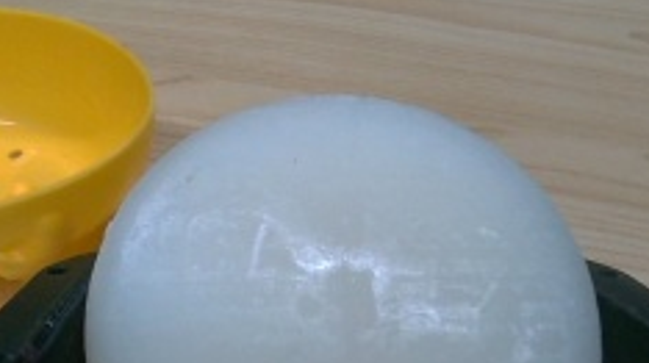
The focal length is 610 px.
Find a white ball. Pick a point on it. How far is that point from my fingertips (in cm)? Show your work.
Where the fingertips would meet: pixel (321, 303), depth ≈ 11.2 cm
White ball: pixel (345, 336), depth ≈ 6.4 cm
Forward = object depth - fingertip depth = 6.4 - 11.2 = -4.8 cm
Right of the fingertips ≈ -0.1 cm
Down from the fingertips ≈ 0.1 cm
Distance = √(forward² + right² + down²) = √((-4.8)² + (-0.1)² + 0.1²) = 4.8 cm
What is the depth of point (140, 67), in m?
0.146
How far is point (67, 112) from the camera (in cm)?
17.1
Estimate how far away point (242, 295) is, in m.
0.066
